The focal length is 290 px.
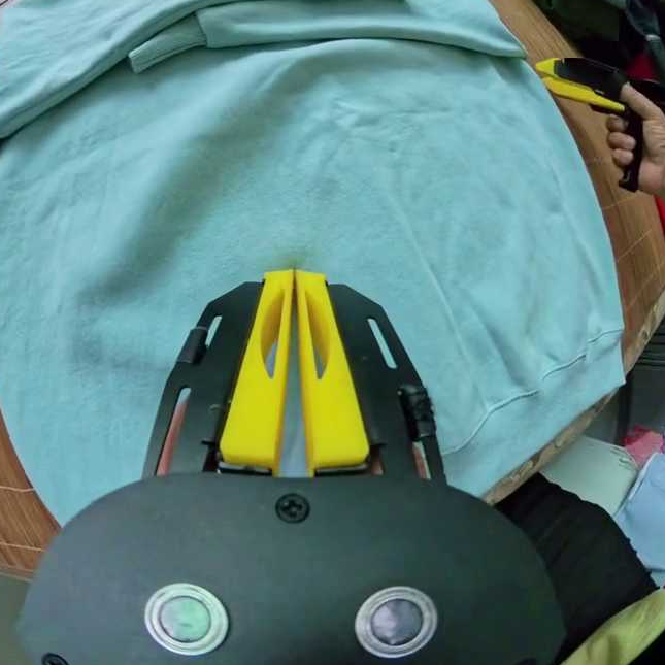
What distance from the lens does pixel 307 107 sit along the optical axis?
0.497 ft

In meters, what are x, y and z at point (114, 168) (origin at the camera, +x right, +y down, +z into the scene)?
(-0.135, -0.098, 0.127)

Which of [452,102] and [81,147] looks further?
[452,102]

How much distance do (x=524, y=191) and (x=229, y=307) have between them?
0.26 metres

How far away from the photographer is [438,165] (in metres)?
0.18

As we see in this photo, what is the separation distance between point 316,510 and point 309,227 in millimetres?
142

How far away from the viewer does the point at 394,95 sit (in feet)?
0.56

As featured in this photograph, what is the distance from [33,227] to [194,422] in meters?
0.19

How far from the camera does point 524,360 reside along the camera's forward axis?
7.74 inches

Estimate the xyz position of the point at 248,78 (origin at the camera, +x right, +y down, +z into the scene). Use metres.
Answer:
(-0.051, -0.165, 0.137)

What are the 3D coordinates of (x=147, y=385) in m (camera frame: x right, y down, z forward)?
(-0.099, 0.033, 0.139)

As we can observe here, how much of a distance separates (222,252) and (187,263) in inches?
0.82

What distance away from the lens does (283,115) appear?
148mm

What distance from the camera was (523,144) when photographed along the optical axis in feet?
0.68

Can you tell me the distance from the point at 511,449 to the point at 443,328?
0.394 feet

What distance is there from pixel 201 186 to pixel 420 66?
0.21 m

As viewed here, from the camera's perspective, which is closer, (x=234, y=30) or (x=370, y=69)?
(x=234, y=30)

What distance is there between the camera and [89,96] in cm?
11.4

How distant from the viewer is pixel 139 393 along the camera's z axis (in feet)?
0.45

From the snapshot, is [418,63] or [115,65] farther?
[418,63]

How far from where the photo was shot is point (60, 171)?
0.12 metres
